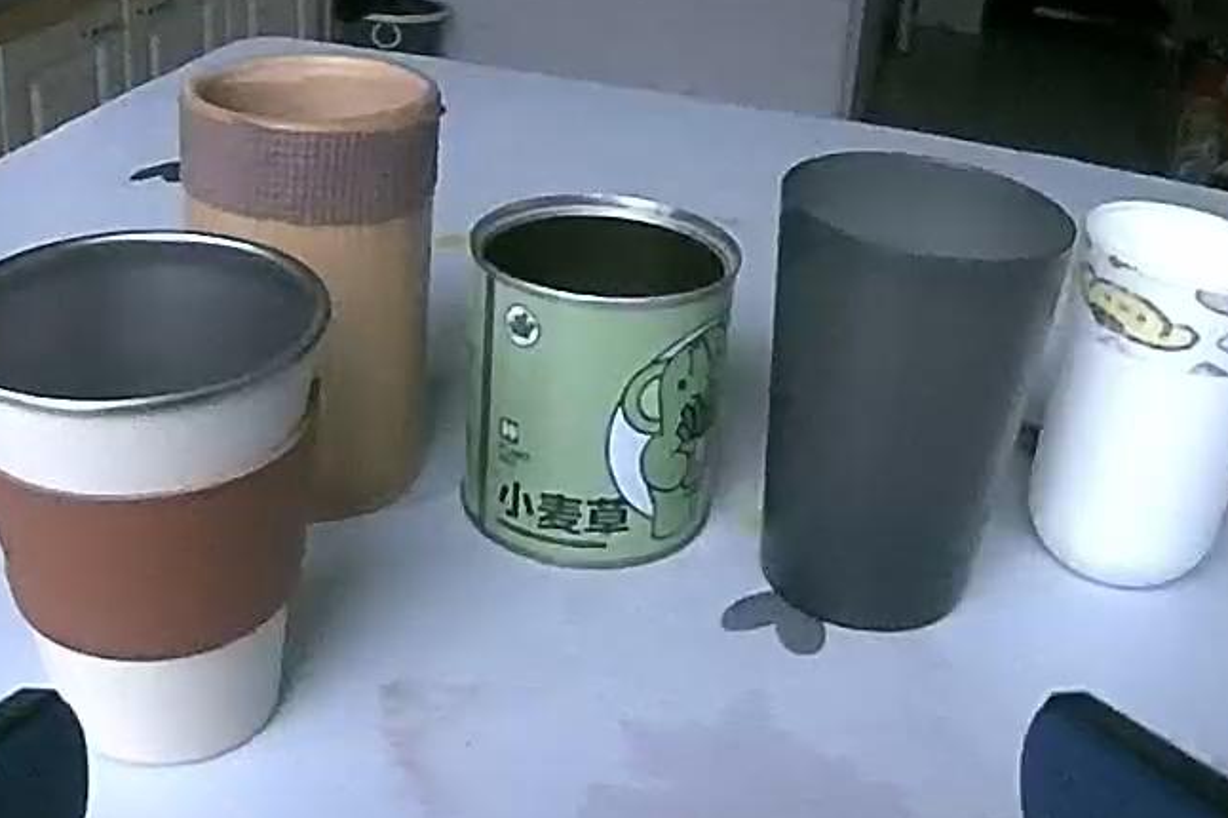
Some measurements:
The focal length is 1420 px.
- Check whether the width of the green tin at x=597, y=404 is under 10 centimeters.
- yes
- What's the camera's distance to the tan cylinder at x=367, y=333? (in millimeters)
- 384 millimeters
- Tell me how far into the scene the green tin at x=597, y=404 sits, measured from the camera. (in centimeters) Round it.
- 37 centimeters
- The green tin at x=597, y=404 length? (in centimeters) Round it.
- 11 centimeters
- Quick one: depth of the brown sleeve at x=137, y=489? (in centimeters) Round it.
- 27 centimeters
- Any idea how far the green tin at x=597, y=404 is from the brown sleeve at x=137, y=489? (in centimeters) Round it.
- 14 centimeters
